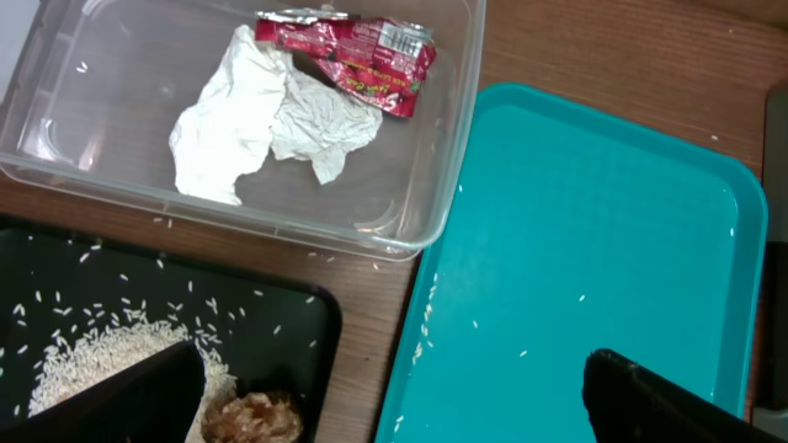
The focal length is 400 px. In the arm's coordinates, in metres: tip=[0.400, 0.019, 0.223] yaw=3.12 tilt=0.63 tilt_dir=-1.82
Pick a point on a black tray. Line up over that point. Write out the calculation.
Black tray: at (275, 362)
Going straight down, the gripper lands at: (347, 308)
Gap right in the image ≈ -0.053 m
Gap up in the image ≈ -0.041 m
Image right, in the arm's axes = (cos(yaw), sin(yaw)) = (cos(3.12), sin(3.12)) = (-1.000, 0.022)
Image up, in the arm's axes = (-sin(yaw), cos(yaw)) = (-0.022, -1.000)
Move = gap right × image right + gap up × image up = -0.053 × (-1.000, 0.022) + (-0.041) × (-0.022, -1.000) = (0.054, 0.040) m
Goal = tip + move = (0.400, 0.019) + (0.054, 0.040) = (0.454, 0.059) m
Distance to move = √(0.054² + 0.040²) = 0.067 m
Lined up already (within 0.02 m)? 0.067 ≥ 0.02, so no
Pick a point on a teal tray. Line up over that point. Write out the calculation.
Teal tray: at (597, 252)
Going straight down, the gripper lands at: (347, 308)
Gap right in the image ≈ 0.219 m
Gap up in the image ≈ 0.048 m
Image right, in the arm's axes = (cos(yaw), sin(yaw)) = (cos(3.12), sin(3.12)) = (-1.000, 0.022)
Image up, in the arm's axes = (-sin(yaw), cos(yaw)) = (-0.022, -1.000)
Move = gap right × image right + gap up × image up = 0.219 × (-1.000, 0.022) + 0.048 × (-0.022, -1.000) = (-0.220, -0.043) m
Goal = tip + move = (0.400, 0.019) + (-0.220, -0.043) = (0.180, -0.024) m
Distance to move = √((-0.220)² + (-0.043)²) = 0.224 m
Lined up already (within 0.02 m)? 0.224 ≥ 0.02, so no
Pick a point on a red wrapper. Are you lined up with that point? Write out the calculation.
Red wrapper: at (373, 53)
Going straight down, the gripper lands at: (347, 308)
Gap right in the image ≈ 0.014 m
Gap up in the image ≈ 0.199 m
Image right, in the arm's axes = (cos(yaw), sin(yaw)) = (cos(3.12), sin(3.12)) = (-1.000, 0.022)
Image up, in the arm's axes = (-sin(yaw), cos(yaw)) = (-0.022, -1.000)
Move = gap right × image right + gap up × image up = 0.014 × (-1.000, 0.022) + 0.199 × (-0.022, -1.000) = (-0.018, -0.199) m
Goal = tip + move = (0.400, 0.019) + (-0.018, -0.199) = (0.382, -0.180) m
Distance to move = √((-0.018)² + (-0.199)²) = 0.200 m
Lined up (within 0.02 m)? 0.200 ≥ 0.02, so no
